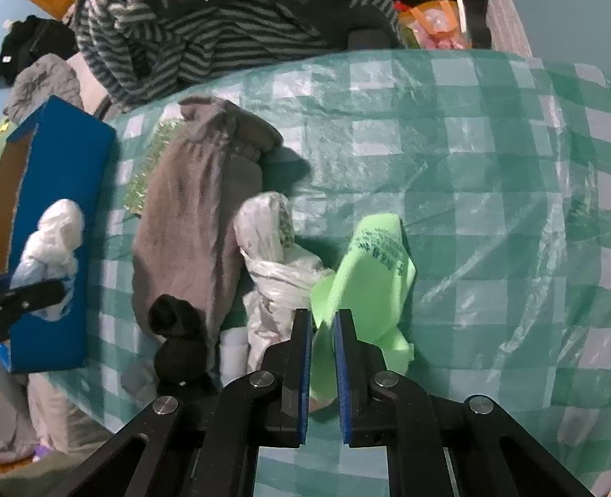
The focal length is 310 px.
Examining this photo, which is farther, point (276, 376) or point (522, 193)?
point (522, 193)

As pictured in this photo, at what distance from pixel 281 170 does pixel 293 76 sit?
95 millimetres

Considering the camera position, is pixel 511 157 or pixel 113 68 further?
pixel 113 68

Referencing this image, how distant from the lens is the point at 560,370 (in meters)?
0.142

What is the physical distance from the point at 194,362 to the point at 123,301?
14.0 centimetres

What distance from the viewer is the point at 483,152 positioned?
185 millimetres

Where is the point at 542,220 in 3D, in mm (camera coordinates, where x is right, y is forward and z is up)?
(159, 164, 18)

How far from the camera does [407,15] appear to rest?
61.0 centimetres

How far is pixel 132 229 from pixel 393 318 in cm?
26.2

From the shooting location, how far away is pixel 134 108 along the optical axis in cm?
49.2

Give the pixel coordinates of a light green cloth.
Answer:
[377,267]

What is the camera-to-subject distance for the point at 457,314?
17.8cm

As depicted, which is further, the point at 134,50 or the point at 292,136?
the point at 134,50

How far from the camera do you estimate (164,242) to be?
21.9cm

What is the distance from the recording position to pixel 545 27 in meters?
0.327

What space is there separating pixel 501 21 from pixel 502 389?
91.9 cm

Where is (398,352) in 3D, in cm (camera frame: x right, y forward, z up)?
(5.3, 16.7, -6.1)

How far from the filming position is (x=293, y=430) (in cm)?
6.6

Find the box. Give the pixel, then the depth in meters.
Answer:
(61, 157), 0.258 meters
